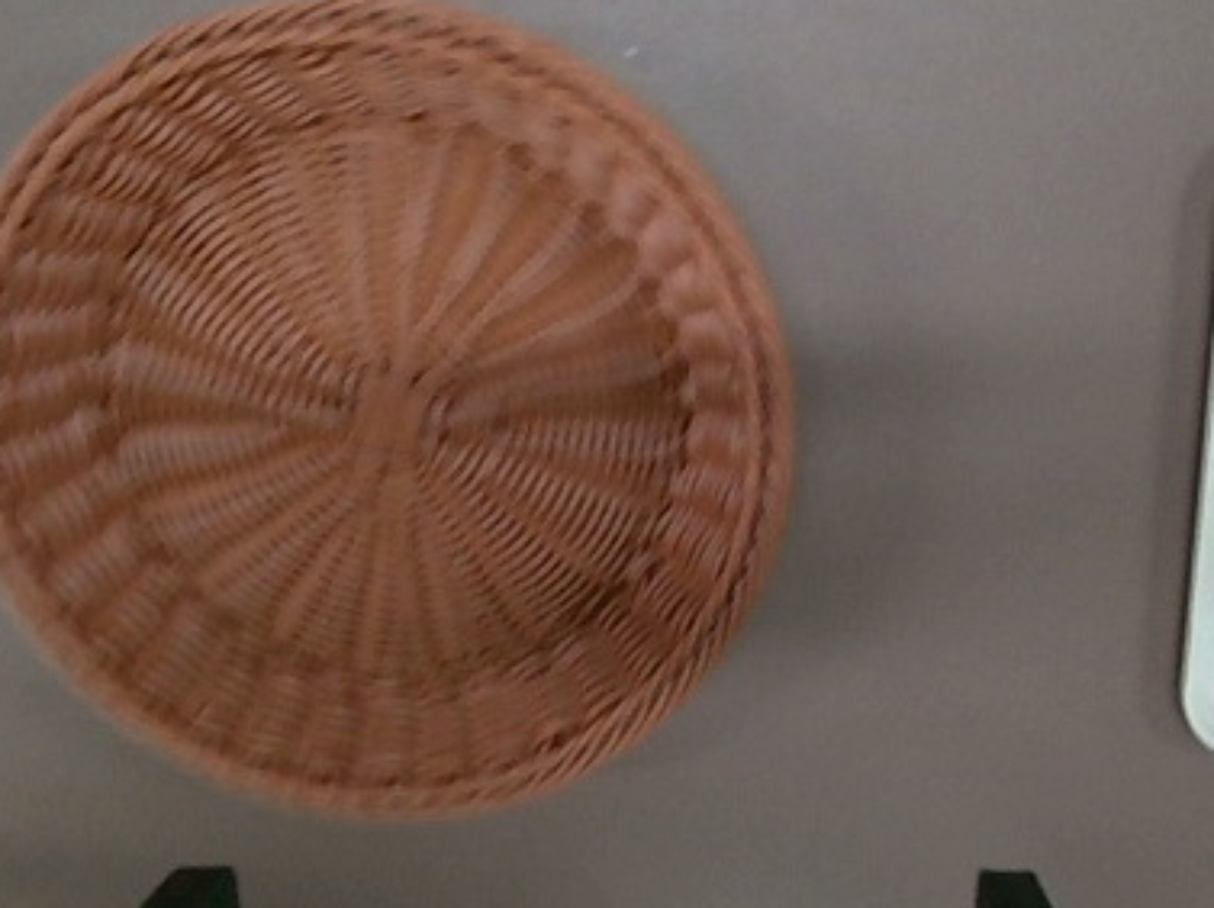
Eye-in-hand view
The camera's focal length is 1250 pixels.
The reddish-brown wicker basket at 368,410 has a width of 11 inches.
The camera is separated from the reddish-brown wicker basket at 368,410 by 19 inches.
